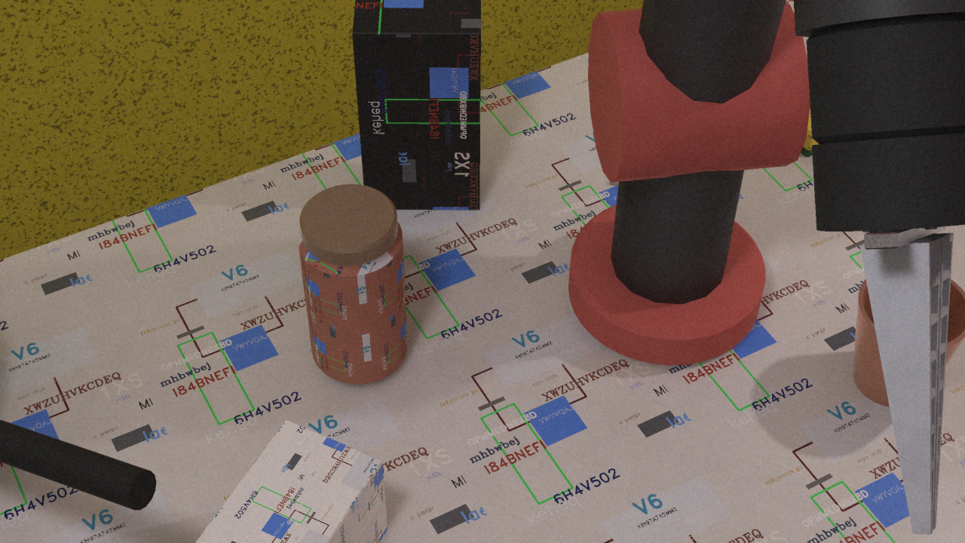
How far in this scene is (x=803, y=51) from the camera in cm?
85.2

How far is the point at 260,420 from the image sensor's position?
3.147 ft

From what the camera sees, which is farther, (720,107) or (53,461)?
(720,107)

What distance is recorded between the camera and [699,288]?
97.9 centimetres

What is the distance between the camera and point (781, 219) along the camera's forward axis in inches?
42.92

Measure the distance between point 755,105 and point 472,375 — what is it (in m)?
0.276

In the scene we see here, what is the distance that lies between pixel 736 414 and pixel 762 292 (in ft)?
0.297

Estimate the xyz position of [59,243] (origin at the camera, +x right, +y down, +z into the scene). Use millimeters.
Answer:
(-315, -21, 1068)

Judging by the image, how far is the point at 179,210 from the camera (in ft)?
3.584

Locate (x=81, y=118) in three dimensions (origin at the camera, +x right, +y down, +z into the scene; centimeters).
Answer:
(-40.4, -15.4, 144.5)

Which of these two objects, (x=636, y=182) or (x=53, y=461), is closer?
(x=53, y=461)

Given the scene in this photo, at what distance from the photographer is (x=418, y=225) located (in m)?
1.083

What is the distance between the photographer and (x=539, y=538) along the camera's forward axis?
0.899m

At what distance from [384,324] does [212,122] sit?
66.5 centimetres

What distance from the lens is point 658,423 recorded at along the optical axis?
960mm

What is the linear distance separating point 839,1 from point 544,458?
45.6cm

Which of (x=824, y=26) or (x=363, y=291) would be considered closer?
(x=824, y=26)
